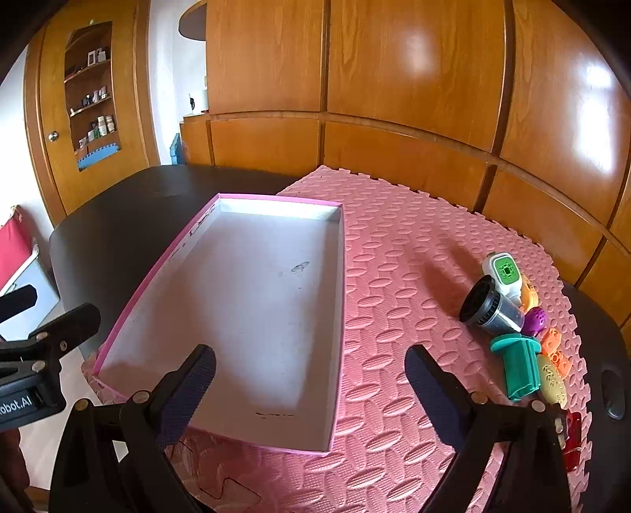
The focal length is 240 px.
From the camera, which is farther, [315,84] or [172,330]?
[315,84]

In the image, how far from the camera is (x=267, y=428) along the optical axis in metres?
0.145

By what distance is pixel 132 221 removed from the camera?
42.3 centimetres

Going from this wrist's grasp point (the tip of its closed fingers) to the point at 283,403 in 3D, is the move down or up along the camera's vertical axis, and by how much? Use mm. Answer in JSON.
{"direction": "down", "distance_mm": 58}

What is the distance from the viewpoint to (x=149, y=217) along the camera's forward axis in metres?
0.429

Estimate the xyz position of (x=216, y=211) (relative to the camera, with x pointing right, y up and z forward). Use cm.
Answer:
(-14.0, 9.5, 33.1)

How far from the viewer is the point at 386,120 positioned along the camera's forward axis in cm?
41.1

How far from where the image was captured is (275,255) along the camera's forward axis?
0.278 metres

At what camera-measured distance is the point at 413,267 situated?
11.22 inches

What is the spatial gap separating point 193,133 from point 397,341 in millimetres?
858

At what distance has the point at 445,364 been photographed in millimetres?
190

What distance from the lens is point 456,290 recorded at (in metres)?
0.260

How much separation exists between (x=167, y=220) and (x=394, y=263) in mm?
415

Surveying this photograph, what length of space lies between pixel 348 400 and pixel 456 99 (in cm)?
52.0

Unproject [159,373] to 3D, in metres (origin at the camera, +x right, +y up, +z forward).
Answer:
(-0.127, -0.083, 0.163)

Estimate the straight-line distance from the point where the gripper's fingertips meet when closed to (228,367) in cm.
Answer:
9.0

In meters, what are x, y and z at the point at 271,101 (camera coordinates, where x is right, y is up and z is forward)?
(-0.098, 0.433, 0.485)

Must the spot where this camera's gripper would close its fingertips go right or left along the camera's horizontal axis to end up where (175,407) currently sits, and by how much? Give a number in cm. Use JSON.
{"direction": "left", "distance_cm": 4.9}

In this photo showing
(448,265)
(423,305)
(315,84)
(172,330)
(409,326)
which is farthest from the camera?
(315,84)

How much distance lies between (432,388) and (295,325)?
146 millimetres

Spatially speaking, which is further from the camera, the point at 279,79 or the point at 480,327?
the point at 279,79

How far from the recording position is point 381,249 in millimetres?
307

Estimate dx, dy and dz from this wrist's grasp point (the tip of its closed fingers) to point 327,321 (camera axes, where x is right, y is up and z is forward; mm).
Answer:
(15, -5, 89)

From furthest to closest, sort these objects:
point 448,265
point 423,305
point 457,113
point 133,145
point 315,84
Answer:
point 133,145 > point 315,84 > point 457,113 > point 448,265 > point 423,305

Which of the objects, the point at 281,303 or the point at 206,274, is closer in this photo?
the point at 281,303

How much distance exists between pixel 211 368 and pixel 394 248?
0.276m

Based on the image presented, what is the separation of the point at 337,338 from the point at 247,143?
2.019ft
